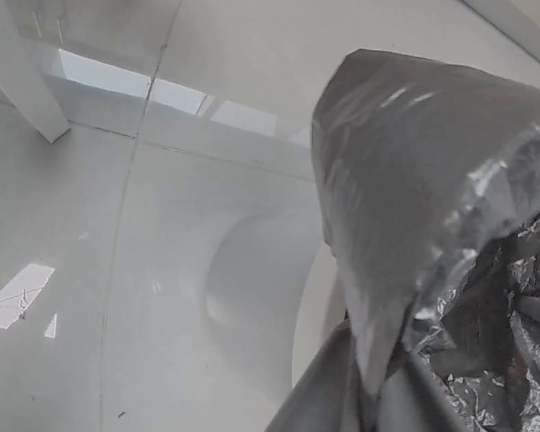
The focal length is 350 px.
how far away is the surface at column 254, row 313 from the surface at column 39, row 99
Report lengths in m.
Roughly 0.288 meters.
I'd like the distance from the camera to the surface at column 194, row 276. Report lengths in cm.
Roughly 37.9 centimeters.
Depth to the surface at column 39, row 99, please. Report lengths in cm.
Roughly 23.8 centimeters.
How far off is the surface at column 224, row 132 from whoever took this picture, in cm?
Roughly 39.8 centimeters.
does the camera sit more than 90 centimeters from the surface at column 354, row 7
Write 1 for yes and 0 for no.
0
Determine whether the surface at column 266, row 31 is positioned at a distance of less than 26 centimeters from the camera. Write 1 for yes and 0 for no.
0
